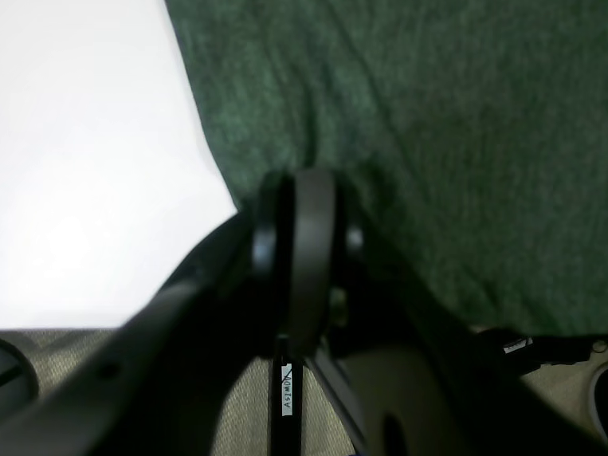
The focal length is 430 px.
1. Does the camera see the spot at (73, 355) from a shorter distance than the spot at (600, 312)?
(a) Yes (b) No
b
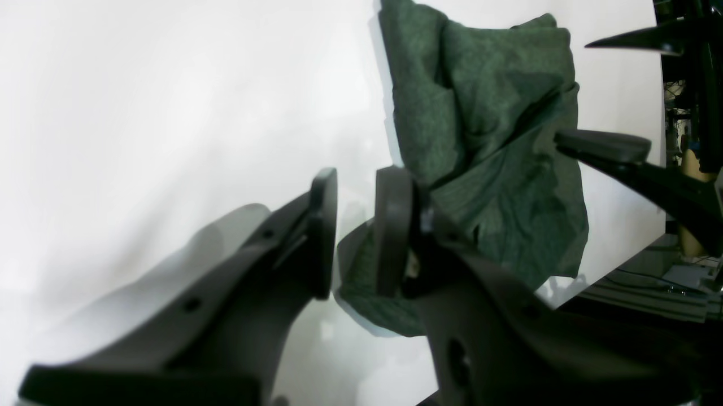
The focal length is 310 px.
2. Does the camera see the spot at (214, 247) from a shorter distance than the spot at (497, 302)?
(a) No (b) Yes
a
